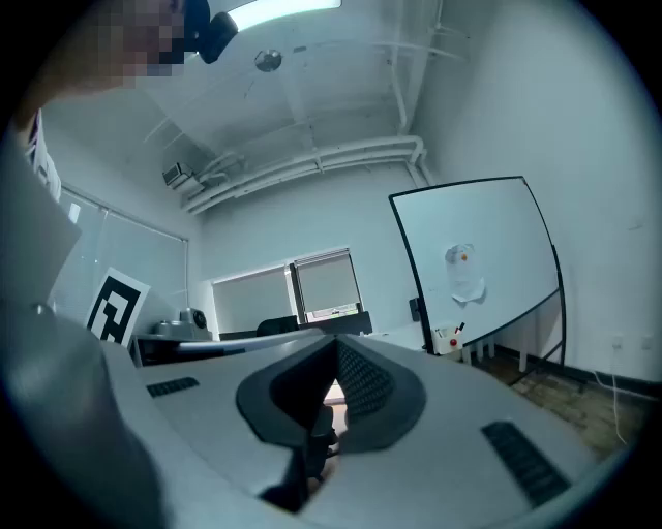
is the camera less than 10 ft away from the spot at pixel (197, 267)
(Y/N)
Y
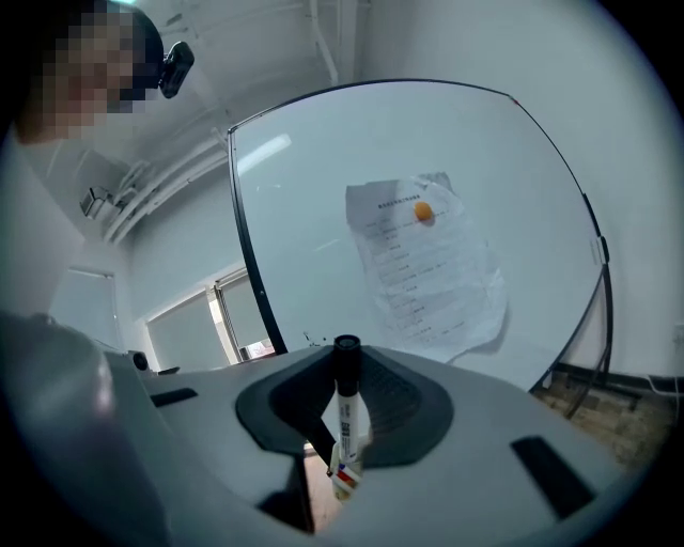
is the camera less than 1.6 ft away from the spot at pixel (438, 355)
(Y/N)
Y
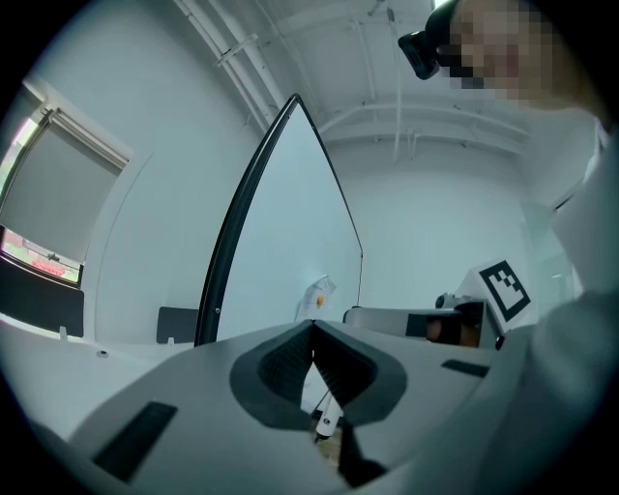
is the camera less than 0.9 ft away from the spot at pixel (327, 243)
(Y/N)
N
